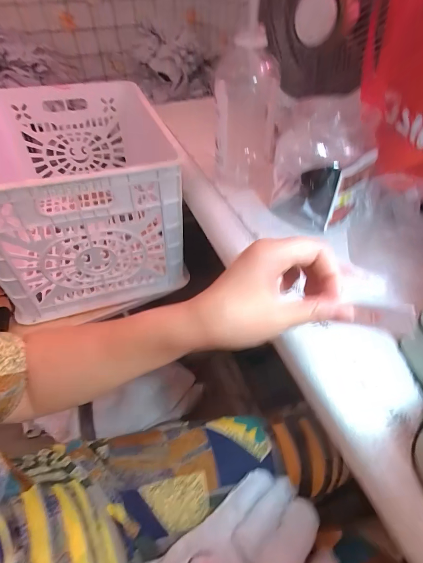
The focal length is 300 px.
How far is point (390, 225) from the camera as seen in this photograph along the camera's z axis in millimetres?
362

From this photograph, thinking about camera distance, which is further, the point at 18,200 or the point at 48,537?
the point at 18,200

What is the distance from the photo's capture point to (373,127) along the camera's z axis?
0.344 m

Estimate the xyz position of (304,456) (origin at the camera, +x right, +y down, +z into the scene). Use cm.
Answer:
(11.8, 22.2, 38.6)

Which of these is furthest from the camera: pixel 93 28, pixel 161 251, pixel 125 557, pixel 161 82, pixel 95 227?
pixel 161 82

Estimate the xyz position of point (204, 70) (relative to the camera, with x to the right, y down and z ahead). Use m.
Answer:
(-0.036, -1.031, 1.487)

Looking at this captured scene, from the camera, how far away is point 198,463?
1.188ft

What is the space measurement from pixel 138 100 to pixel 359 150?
546 millimetres

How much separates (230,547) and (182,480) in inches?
3.11

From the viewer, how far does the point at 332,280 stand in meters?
0.212

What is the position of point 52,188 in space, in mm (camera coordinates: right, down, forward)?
(-215, -126, 412)

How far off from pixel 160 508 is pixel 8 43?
5.668 ft

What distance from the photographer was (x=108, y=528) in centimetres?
30.8

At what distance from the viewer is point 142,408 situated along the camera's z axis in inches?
31.10

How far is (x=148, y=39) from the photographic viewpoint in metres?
1.505

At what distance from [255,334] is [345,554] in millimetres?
294

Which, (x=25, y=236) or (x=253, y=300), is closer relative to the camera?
(x=253, y=300)

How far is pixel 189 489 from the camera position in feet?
1.132

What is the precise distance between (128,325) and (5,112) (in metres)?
0.739

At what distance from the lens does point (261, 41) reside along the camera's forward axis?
376 millimetres

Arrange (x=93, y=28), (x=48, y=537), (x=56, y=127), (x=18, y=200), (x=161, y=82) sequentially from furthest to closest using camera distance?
(x=161, y=82), (x=93, y=28), (x=56, y=127), (x=18, y=200), (x=48, y=537)

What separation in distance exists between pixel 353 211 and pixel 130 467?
1.398 feet

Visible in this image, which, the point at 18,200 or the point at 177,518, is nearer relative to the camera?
the point at 177,518
